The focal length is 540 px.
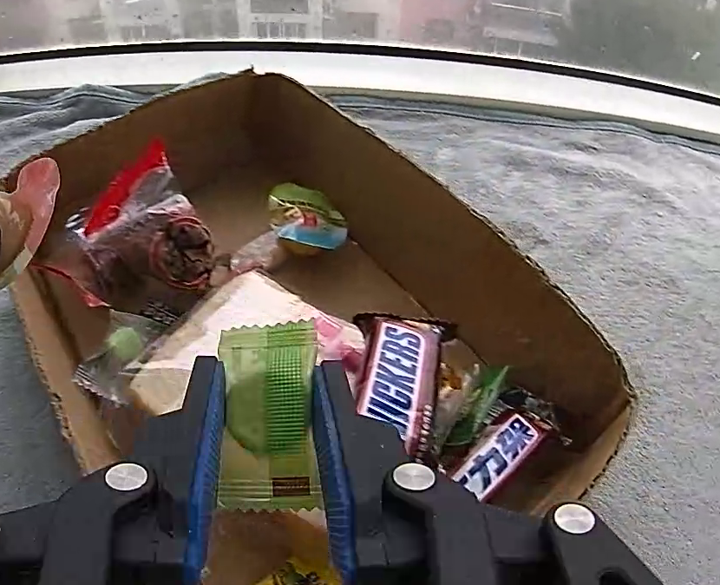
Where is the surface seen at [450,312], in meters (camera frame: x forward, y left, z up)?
(0.247, -0.042, -0.009)

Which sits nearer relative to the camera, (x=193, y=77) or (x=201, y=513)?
(x=201, y=513)

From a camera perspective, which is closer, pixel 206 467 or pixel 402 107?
pixel 206 467

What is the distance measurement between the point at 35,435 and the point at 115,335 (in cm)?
6.4

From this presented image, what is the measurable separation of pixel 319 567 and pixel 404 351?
0.276ft

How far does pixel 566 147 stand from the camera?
35.8cm

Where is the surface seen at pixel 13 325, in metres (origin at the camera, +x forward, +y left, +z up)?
(0.230, 0.174, -0.020)

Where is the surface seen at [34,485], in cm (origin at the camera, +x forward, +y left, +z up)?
(18.6, 13.2, -8.6)

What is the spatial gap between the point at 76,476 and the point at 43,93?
0.31m

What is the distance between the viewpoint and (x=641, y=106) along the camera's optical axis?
1.250ft

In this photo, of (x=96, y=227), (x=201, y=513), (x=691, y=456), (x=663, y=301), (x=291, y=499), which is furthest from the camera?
(x=663, y=301)

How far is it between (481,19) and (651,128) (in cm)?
16.6

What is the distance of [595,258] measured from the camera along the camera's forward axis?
29.4 centimetres

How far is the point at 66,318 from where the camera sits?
22.8 centimetres

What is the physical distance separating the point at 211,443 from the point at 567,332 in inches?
5.93

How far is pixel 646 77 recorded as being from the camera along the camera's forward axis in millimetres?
387

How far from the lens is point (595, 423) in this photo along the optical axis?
0.19 m

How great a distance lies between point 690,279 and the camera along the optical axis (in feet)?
0.96

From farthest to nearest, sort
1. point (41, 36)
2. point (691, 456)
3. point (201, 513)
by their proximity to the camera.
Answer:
point (41, 36) → point (691, 456) → point (201, 513)

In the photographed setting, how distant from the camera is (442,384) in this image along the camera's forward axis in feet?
0.63

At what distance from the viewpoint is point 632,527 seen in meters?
0.20

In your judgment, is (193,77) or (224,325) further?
(193,77)

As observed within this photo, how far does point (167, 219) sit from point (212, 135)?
9.1 cm
